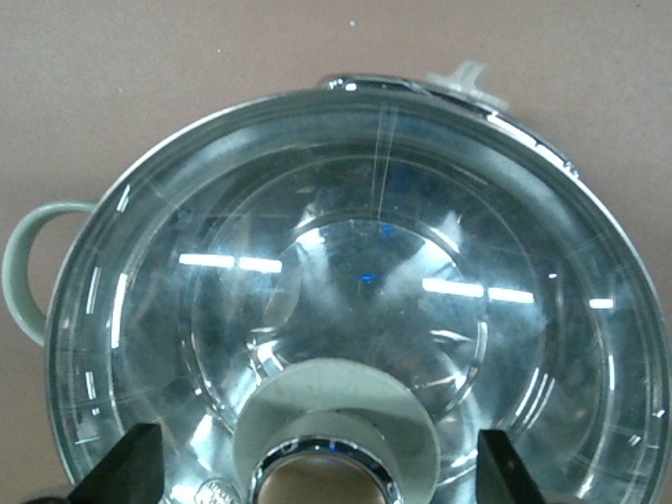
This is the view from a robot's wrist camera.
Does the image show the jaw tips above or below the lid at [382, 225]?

below

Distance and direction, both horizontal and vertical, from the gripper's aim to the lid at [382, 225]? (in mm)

right 24, up 68

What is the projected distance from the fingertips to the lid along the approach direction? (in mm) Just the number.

110

